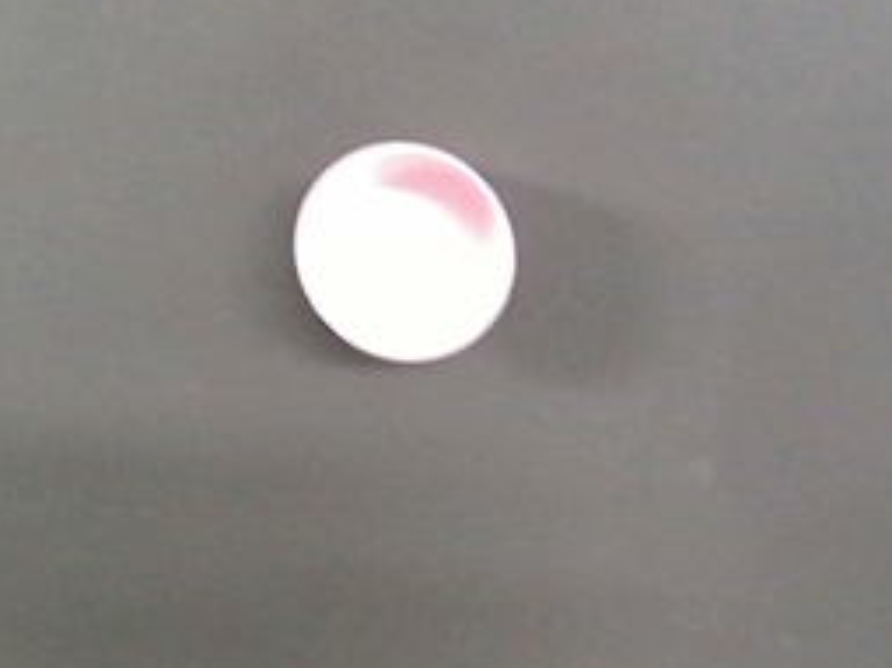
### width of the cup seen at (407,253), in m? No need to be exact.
0.09

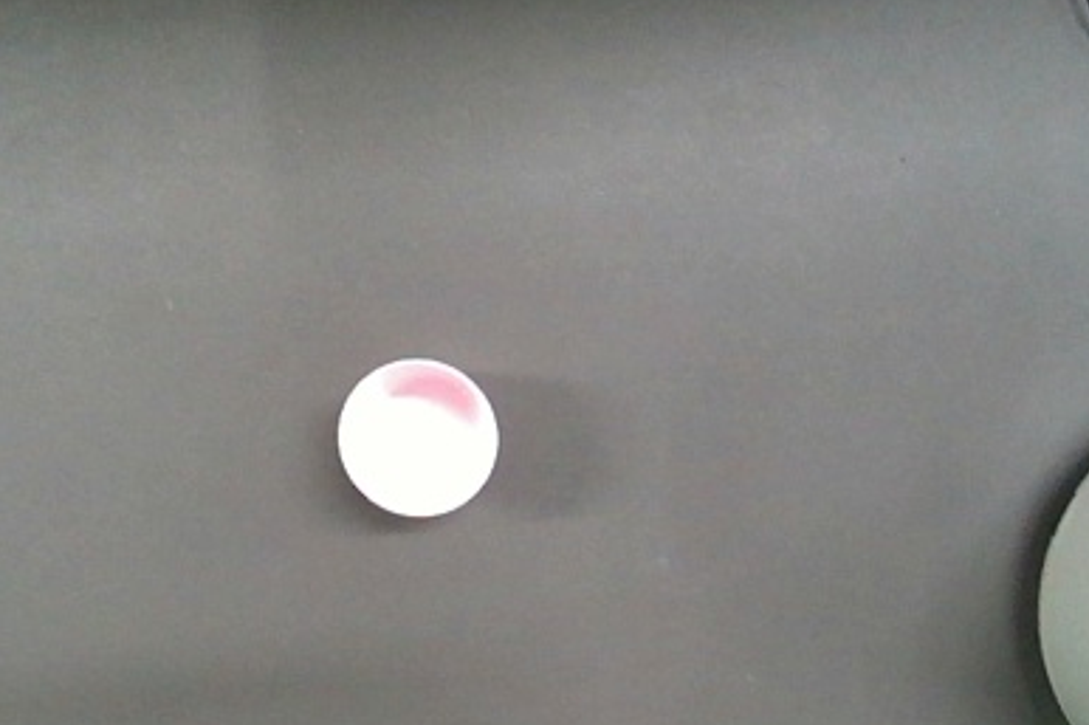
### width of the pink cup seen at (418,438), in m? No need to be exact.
0.09

